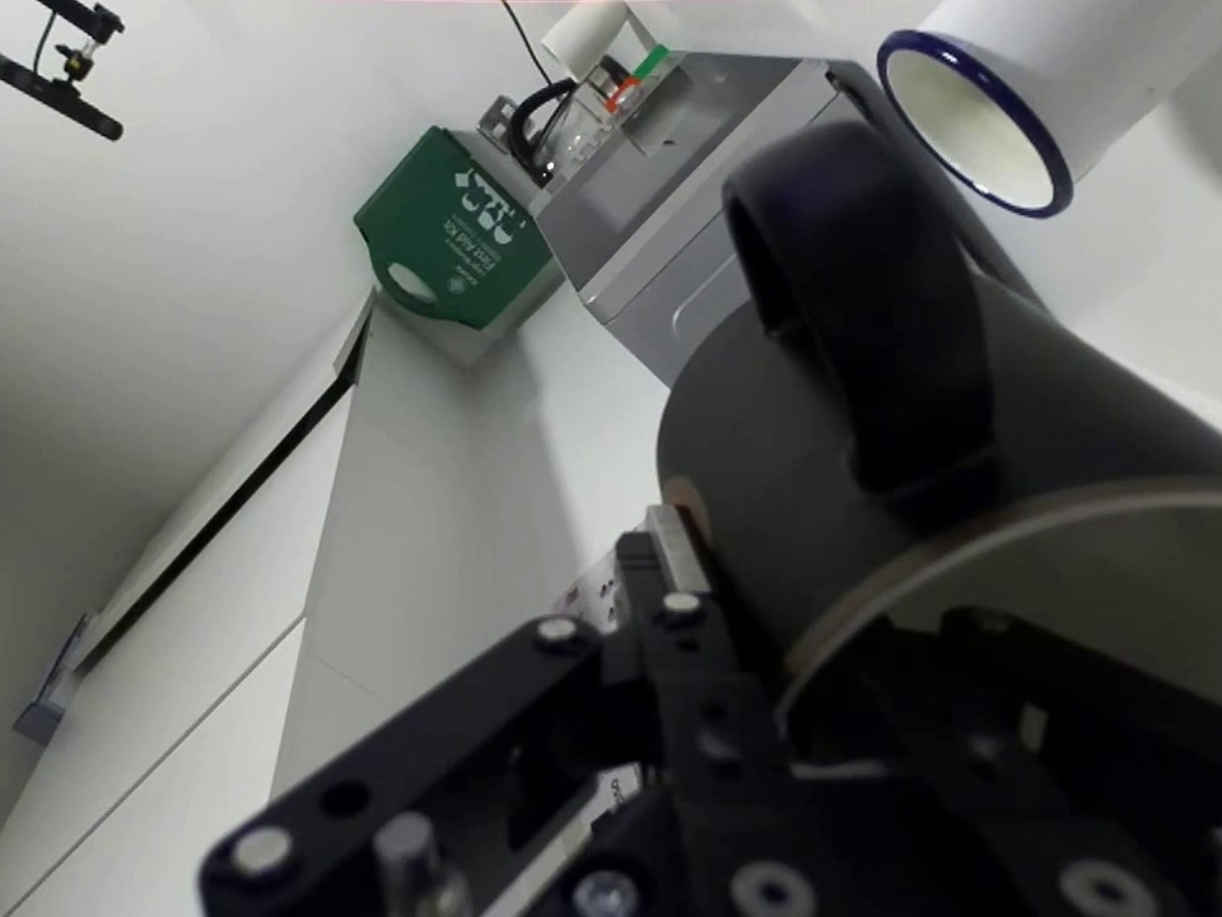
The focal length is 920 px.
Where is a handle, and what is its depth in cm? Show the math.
Position in the image: (838, 220)
Endpoints: (794, 133), (943, 469)
Span in pixels = √((943 - 794)² + (469 - 133)²) = 368 px
Physical span ≈ 4.9 cm
Depth = focal length · physical span / span in pixels = 920 · 4.9 / 368 = 12.2 cm
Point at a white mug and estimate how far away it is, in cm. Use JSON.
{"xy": [1025, 78], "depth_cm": 29.3}
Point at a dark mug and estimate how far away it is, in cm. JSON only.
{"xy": [923, 462], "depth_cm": 11.8}
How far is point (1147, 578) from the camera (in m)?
0.165
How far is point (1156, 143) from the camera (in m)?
0.405
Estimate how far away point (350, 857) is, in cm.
8.4
